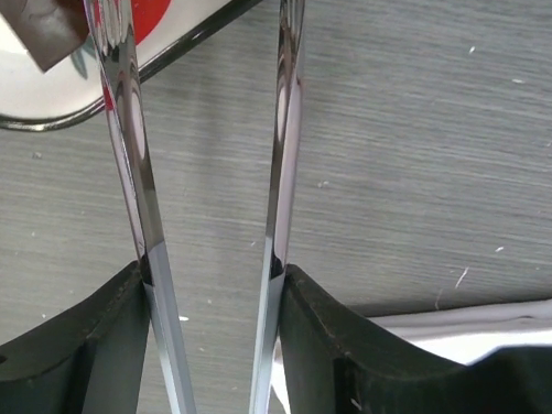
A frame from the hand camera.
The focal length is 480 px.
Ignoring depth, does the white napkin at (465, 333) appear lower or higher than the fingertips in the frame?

Lower.

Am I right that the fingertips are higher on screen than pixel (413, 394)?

Yes.

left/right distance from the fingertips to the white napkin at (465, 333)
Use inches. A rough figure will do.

5 in to the right.

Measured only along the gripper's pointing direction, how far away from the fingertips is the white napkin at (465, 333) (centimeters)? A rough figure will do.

2 cm.

